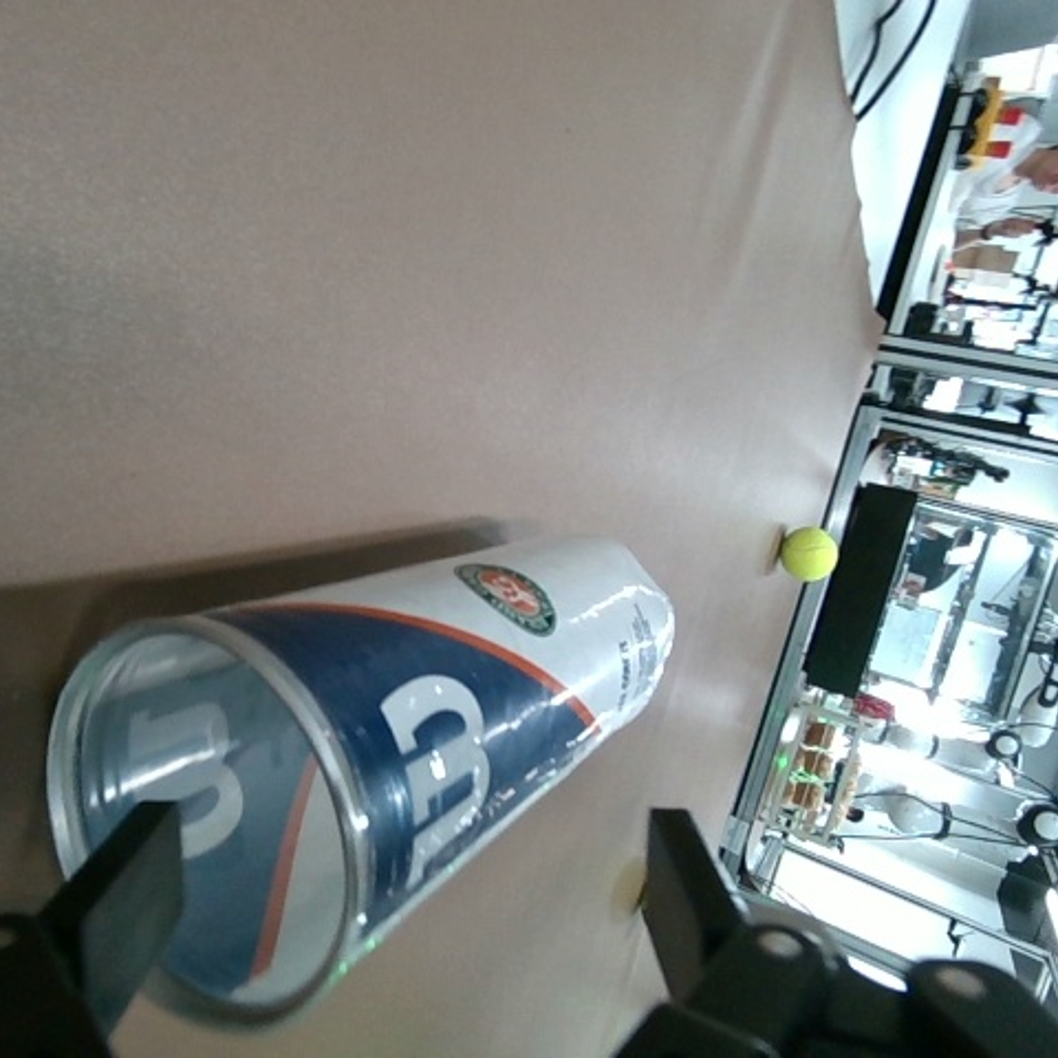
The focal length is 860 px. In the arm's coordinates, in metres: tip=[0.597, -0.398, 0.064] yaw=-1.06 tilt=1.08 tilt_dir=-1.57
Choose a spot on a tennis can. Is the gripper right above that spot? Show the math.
Tennis can: pixel (375, 759)
Going straight down, the gripper lands at: (416, 861)
Offset right in the picture ~ -0.001 m
Offset up in the picture ~ 0.026 m
Picture right, in the arm's axes = (cos(yaw), sin(yaw)) = (cos(-1.06), sin(-1.06)) = (0.489, -0.872)
Picture up, in the arm's axes = (-sin(yaw), cos(yaw)) = (0.872, 0.489)
Move = offset right * picture right + offset up * picture up = -0.001 * (0.489, -0.872) + 0.026 * (0.872, 0.489) = (0.022, 0.014) m
New position = tip + move = (0.597, -0.398) + (0.022, 0.014) = (0.619, -0.384) m
Distance to move = sqrt(0.022**2 + 0.014**2) = 0.026 m
Lined up (within 0.02 m)? 0.026 >= 0.02, so no
